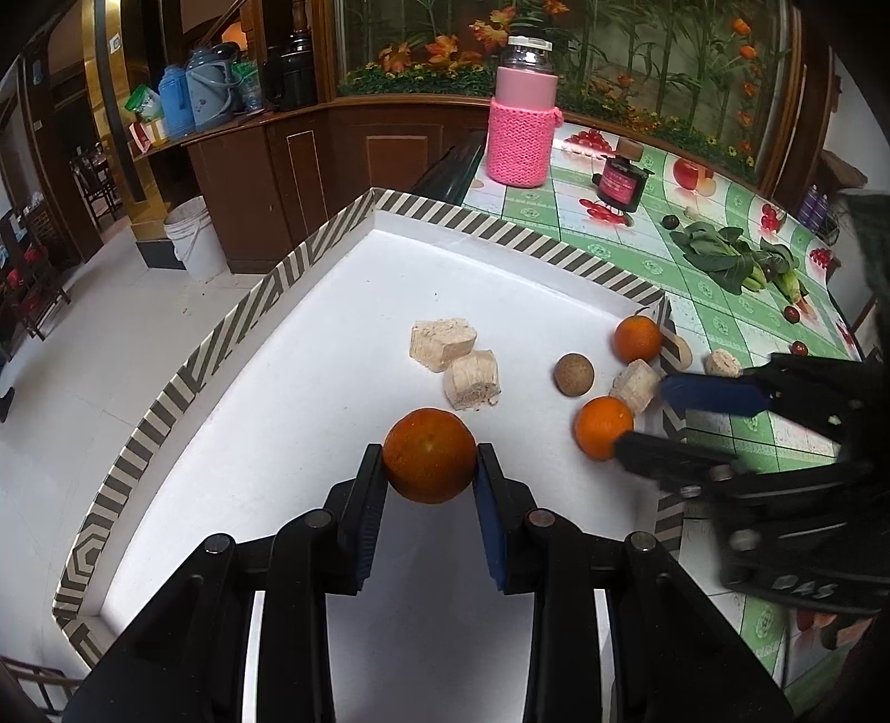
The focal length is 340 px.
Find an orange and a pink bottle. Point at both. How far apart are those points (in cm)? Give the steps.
Orange: at (428, 450), depth ~ 10.3 cm
Pink bottle: at (523, 119), depth ~ 28.3 cm
Offset in the image plane ~ 30.2 cm
Depth offset = 28.3 - 10.3 = 18.0 cm
Straight-line distance = sqrt(offset in the image plane**2 + depth offset**2) = sqrt(30.2**2 + 18.0**2) = 35.2 cm
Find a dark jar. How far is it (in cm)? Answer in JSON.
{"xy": [622, 182], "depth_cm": 31.6}
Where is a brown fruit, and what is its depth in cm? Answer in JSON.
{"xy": [573, 372], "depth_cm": 16.6}
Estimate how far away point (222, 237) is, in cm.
128.4
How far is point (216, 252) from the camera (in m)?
1.365
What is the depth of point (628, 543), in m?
0.064
